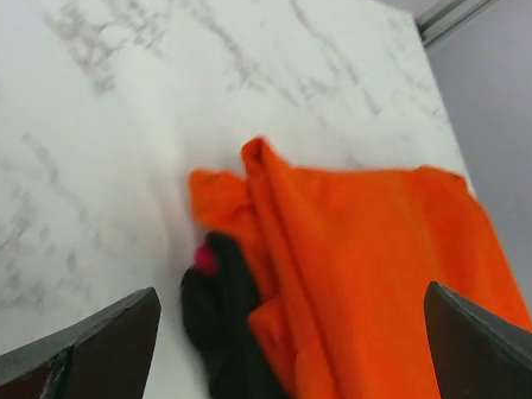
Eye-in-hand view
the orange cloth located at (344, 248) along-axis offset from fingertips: 6 cm
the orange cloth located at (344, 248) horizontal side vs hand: Right
